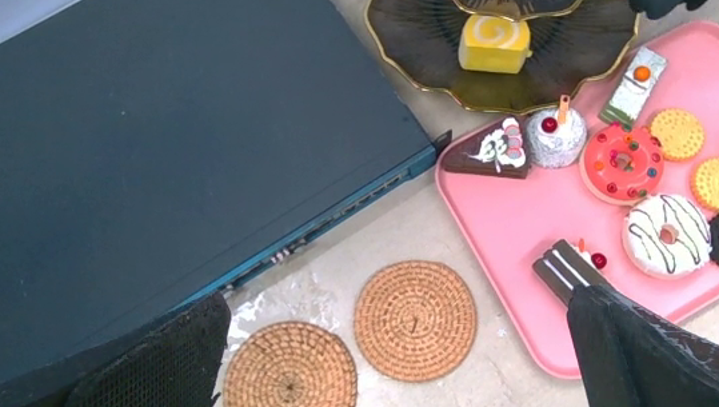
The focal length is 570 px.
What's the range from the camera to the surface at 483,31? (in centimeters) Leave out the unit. 47.7
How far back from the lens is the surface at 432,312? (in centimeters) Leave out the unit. 46.5
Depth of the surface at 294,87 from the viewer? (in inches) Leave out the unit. 19.3
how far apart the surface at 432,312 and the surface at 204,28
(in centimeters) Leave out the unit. 31.3
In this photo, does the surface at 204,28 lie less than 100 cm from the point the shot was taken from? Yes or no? yes
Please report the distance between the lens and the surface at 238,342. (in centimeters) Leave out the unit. 48.7
